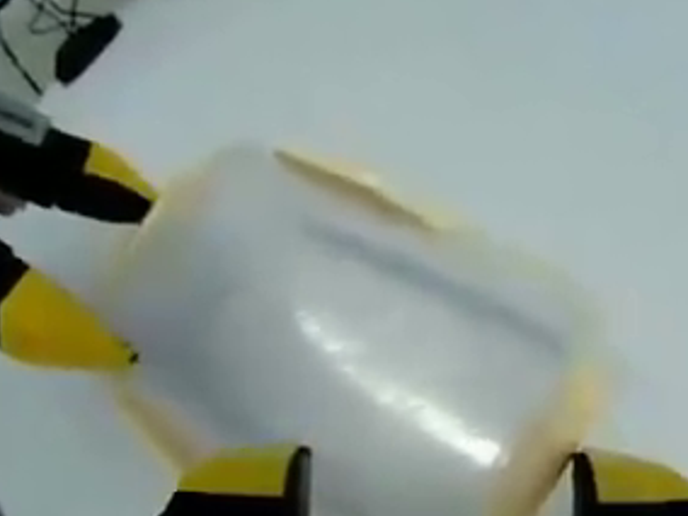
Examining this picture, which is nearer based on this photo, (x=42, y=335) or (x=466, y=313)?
(x=42, y=335)

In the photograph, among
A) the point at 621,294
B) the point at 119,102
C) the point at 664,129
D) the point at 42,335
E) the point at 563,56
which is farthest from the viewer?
the point at 119,102

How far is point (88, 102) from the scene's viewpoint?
45.3cm

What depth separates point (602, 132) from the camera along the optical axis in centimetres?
21.9

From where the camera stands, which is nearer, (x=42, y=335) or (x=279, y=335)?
(x=42, y=335)

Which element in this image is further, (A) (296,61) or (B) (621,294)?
(A) (296,61)

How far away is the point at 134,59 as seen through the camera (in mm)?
454

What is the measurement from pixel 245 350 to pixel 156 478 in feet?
0.280

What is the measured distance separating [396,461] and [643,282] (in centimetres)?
12.3

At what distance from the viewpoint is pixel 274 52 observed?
352 mm

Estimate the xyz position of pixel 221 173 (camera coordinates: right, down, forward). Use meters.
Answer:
(-0.075, -0.050, 0.305)

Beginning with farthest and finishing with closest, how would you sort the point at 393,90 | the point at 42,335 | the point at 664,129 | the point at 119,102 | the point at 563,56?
the point at 119,102
the point at 393,90
the point at 563,56
the point at 664,129
the point at 42,335

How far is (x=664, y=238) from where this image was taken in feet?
0.606

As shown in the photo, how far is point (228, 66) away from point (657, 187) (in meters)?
0.310

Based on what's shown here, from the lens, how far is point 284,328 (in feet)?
0.770

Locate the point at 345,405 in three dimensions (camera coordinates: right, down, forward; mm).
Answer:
(-1, 61, 208)

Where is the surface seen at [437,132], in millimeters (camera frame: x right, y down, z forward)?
(48, -66, 258)

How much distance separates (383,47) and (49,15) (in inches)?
33.46

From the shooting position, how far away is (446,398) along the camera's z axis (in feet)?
0.633

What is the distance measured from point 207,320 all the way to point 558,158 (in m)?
0.191

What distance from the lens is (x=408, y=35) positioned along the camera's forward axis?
30.4cm

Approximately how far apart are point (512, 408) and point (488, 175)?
110 millimetres

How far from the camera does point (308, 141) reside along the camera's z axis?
291 millimetres
